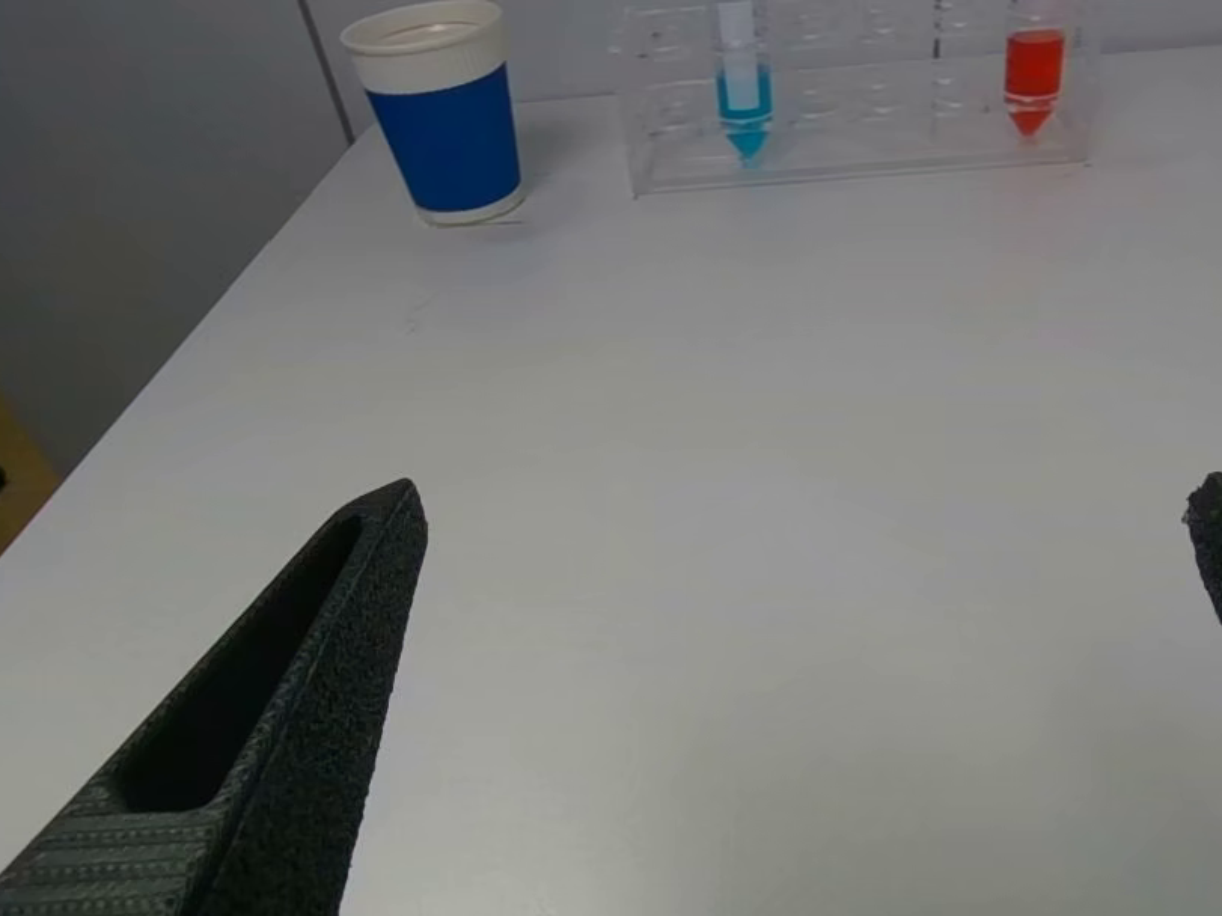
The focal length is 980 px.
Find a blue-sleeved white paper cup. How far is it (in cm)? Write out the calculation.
Location: (437, 115)
Endpoints: (378, 121), (512, 103)
Size in pixels = √((512 - 378)² + (121 - 103)²) = 135 px
True size ≈ 6.7 cm
Depth = focal length × true size / size in pixels = 980 × 6.7 / 135 = 48.6 cm
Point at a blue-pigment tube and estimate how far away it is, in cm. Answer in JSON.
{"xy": [745, 92], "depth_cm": 49.8}
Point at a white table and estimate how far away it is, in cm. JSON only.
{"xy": [767, 603], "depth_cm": 28.9}
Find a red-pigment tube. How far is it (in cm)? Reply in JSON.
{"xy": [1034, 76], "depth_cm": 48.0}
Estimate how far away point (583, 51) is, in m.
0.643
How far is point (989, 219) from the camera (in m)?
0.458
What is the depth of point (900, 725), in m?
0.252
